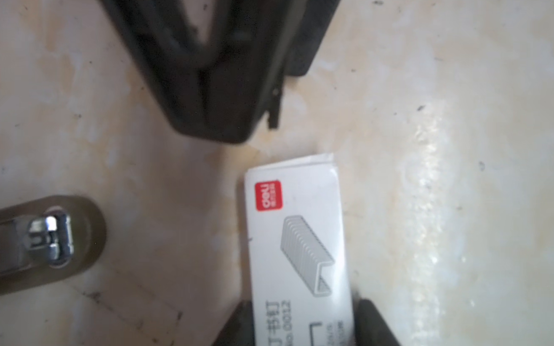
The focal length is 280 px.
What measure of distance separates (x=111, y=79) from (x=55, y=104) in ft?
0.078

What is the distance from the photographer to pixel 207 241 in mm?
108

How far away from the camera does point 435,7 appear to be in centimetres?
10.2

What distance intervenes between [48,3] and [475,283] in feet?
0.637

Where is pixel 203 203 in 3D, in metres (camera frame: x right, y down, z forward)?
(-0.026, 0.010, 0.109)

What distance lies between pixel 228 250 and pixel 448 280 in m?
0.078

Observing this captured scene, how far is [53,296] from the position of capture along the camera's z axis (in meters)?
0.115

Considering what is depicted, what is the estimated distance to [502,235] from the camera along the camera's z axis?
9.4 centimetres

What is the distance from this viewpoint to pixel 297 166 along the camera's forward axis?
8.8cm

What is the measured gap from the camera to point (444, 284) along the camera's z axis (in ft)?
0.315

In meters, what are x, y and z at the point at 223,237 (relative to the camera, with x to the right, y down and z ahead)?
(-0.019, 0.022, 0.107)

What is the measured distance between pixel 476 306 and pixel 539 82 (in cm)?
8.0

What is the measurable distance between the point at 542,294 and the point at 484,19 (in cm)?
9.6

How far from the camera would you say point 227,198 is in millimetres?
108

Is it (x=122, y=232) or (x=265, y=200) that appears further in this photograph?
(x=122, y=232)

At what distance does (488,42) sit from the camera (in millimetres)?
99

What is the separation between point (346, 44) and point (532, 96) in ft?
0.234

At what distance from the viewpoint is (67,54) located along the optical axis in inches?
4.75

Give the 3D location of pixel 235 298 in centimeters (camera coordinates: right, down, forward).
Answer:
(-1.4, 4.1, 10.5)

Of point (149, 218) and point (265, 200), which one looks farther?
point (149, 218)
